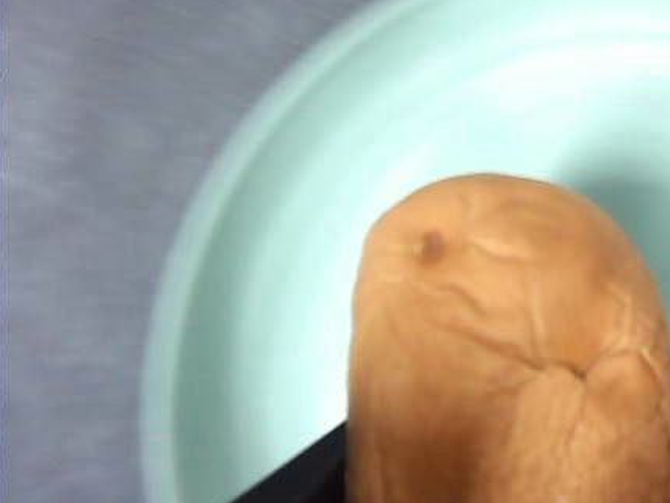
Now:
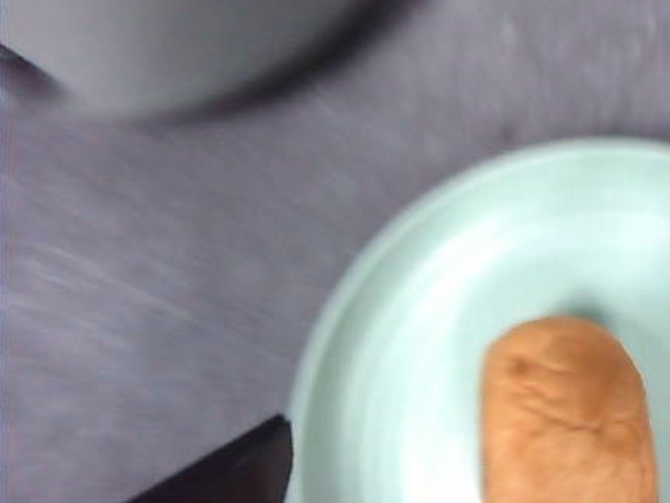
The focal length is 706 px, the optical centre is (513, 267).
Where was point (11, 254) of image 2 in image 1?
out of view
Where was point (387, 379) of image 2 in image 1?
[306, 278]
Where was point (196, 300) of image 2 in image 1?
[66, 176]
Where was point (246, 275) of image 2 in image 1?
[131, 143]
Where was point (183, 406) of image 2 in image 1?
[48, 314]
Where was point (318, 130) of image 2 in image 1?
out of view
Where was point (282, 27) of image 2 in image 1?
out of view
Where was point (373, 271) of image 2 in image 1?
[284, 124]
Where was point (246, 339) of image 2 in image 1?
[129, 227]
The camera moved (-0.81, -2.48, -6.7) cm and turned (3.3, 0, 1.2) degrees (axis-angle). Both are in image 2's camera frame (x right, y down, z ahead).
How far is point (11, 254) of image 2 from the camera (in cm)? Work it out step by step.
In image 1: out of view, so can't triangulate
Depth by eye ~ 29.9 cm
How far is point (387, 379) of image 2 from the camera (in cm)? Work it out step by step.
In image 1: (306, 278)
Lens distortion: small
Without the rotation = (306, 278) rotated by (-3.3, 0, -1.2) degrees = (306, 323)
Disparity in x = 306 - 387 = -81 px
Pixels from centre = 306 - 513 = -207 px
Depth = (focal length * move right - pixels from centre * move ahead) / disparity = (706 * (-0.81) - (-207) * (-6.7)) / (-81) = (-571.86 - 1386.9) / (-81) = -1958.76 / (-81) = 24.2 cm
